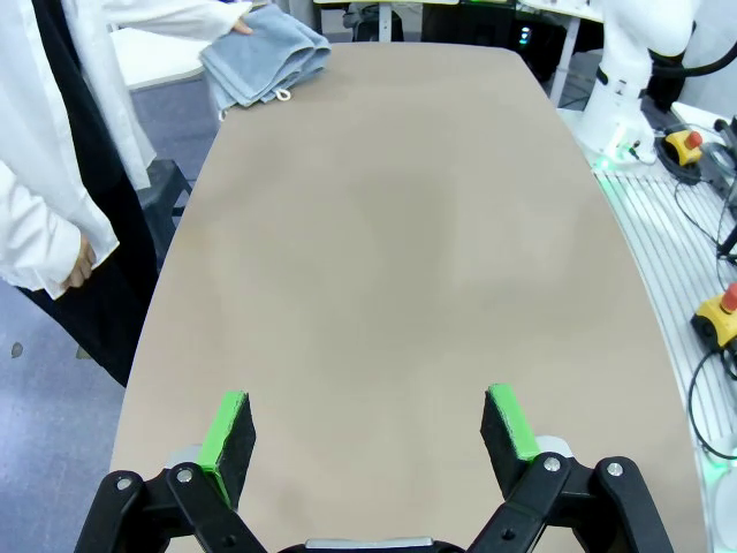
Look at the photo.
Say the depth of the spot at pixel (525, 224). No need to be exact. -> 20 inches.
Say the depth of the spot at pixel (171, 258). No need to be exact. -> 19 inches.
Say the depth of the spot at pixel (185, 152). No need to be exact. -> 82 inches.
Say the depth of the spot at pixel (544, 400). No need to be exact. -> 15 inches.
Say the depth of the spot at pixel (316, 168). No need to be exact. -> 22 inches.
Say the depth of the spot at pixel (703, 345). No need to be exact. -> 21 inches.
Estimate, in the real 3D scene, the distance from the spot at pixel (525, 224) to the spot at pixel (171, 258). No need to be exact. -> 18 inches.
